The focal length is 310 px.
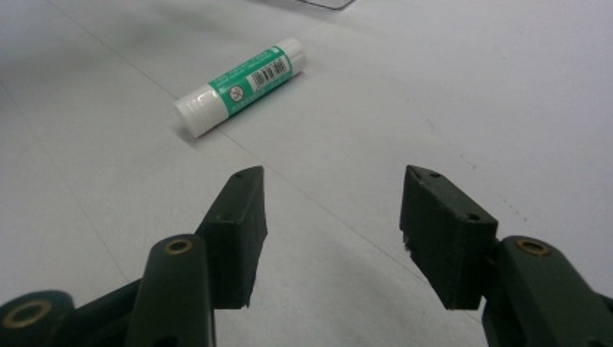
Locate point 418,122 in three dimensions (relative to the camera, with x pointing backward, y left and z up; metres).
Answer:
(-0.191, -0.069, 0.032)

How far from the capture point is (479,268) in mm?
71

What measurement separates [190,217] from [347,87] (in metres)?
0.13

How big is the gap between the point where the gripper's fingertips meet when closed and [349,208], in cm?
5.1

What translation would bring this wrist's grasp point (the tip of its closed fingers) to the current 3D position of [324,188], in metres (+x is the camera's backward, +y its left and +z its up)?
(-0.058, -0.002, 0.000)

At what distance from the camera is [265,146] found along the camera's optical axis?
19.4 cm

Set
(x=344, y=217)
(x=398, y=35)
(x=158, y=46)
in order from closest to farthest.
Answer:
(x=344, y=217), (x=398, y=35), (x=158, y=46)

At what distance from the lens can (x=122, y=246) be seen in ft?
0.54

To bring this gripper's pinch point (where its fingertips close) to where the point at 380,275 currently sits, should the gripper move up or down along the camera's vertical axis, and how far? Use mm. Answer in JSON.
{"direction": "down", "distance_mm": 37}

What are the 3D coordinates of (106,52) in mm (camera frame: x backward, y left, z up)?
(-297, 190, 116)

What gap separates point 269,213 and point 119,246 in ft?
0.27

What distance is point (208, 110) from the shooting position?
19.5cm

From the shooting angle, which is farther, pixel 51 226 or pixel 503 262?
pixel 51 226

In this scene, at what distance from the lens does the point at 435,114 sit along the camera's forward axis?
0.19 metres

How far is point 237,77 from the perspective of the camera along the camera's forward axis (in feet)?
0.66

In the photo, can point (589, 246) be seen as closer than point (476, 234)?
No

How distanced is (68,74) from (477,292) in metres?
0.35

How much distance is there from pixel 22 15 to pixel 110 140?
0.31 m

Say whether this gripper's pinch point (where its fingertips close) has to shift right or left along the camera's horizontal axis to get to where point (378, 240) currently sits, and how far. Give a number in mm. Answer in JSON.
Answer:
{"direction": "right", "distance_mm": 26}

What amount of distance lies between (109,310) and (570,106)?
0.792 feet

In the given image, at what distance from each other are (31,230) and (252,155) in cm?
13.3

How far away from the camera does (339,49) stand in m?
0.25

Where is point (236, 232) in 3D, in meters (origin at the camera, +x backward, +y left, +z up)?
(-0.074, 0.016, -0.014)

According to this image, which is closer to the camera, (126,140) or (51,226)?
(51,226)

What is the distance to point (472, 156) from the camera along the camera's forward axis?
17.1 centimetres

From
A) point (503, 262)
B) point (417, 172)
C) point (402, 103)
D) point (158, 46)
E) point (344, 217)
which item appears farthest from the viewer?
point (158, 46)

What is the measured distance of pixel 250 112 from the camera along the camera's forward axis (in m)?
0.22
